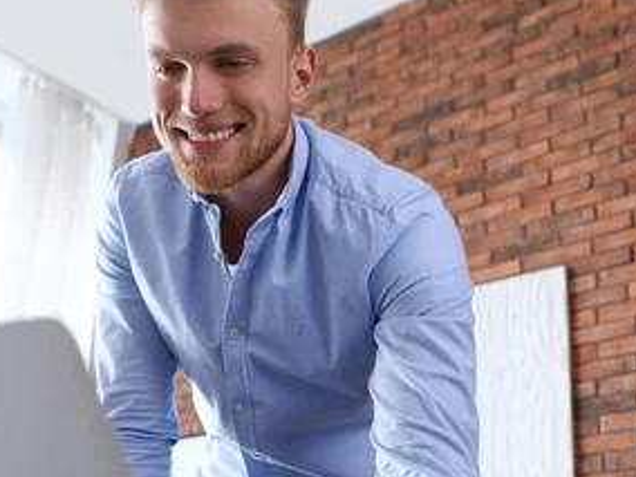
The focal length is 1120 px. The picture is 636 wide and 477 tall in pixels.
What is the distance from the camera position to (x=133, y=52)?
502cm

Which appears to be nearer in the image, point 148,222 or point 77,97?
point 148,222

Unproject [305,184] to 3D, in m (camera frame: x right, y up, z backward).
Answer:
(-0.02, 0.06, -1.36)

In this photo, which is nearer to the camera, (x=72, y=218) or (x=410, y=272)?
(x=410, y=272)

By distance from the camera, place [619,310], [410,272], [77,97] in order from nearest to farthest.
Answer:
[410,272]
[619,310]
[77,97]

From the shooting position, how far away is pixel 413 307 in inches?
47.4

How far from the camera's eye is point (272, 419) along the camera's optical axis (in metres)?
1.33

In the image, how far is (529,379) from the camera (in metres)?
3.70

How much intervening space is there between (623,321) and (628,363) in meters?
0.14

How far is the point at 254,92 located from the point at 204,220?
0.18 meters

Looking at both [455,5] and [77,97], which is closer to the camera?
[455,5]

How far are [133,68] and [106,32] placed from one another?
11.2 inches

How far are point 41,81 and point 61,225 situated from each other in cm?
67

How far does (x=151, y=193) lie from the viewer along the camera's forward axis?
4.70ft

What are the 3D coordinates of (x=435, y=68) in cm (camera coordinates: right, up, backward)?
(45, 65, -441)

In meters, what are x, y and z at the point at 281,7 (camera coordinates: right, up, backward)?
(-0.04, 0.27, -1.33)

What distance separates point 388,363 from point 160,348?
404 mm

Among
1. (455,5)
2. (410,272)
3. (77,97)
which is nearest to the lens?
(410,272)

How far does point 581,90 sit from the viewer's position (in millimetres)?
3936

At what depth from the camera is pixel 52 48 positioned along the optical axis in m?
5.01

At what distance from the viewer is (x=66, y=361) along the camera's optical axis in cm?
40

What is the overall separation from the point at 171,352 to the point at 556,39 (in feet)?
9.67

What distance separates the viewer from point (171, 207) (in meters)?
1.41
